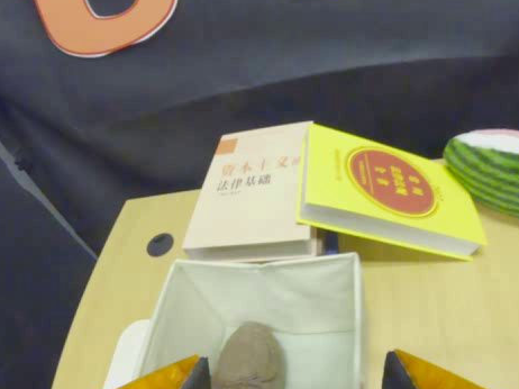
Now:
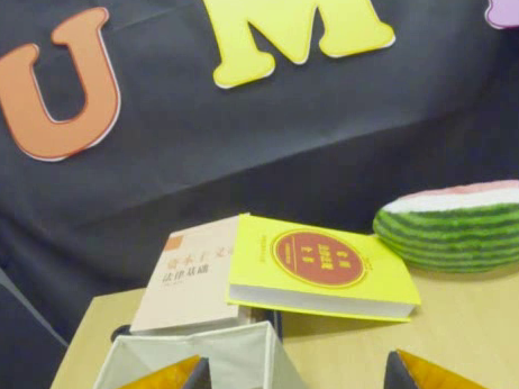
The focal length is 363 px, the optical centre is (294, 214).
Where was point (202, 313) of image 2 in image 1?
[267, 231]
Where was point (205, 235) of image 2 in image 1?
[263, 140]
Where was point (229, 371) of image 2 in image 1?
[295, 302]
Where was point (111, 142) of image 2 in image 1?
[163, 38]
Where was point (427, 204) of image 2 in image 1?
[508, 144]
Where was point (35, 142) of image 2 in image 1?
[73, 38]
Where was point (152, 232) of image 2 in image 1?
[199, 131]
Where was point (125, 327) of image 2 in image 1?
[166, 238]
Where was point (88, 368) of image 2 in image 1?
[125, 285]
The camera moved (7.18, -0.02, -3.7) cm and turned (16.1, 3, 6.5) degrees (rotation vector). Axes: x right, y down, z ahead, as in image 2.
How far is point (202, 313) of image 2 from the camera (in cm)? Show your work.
In image 1: (267, 231)
Lens distortion: too large to triangulate
Estimated depth ≈ 42.7 cm
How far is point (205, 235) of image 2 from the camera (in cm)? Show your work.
In image 1: (263, 140)
Lens distortion: too large to triangulate
Estimated depth ≈ 61.7 cm
